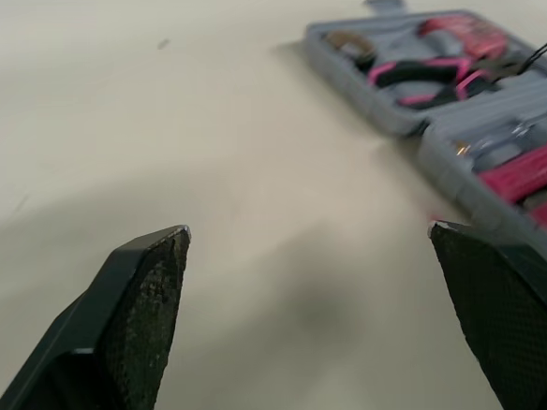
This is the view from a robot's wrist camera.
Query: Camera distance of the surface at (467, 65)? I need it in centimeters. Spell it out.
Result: Twenty-six centimetres.
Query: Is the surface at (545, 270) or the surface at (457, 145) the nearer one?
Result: The surface at (545, 270).
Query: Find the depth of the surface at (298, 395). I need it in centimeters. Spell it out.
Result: Eleven centimetres.
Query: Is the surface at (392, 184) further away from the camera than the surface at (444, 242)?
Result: Yes.
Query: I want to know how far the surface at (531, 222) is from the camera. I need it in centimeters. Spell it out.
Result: Seventeen centimetres.
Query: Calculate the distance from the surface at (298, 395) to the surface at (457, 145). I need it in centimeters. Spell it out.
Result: Sixteen centimetres.
